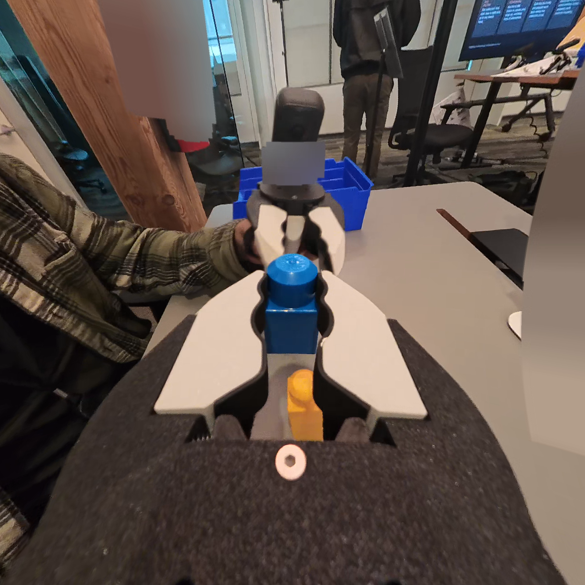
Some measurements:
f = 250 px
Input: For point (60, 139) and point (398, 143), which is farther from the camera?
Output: point (60, 139)
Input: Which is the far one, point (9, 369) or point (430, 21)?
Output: point (430, 21)
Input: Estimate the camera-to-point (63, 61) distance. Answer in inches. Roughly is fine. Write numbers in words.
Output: twenty-one inches
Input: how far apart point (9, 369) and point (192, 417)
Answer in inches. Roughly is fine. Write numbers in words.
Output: thirteen inches
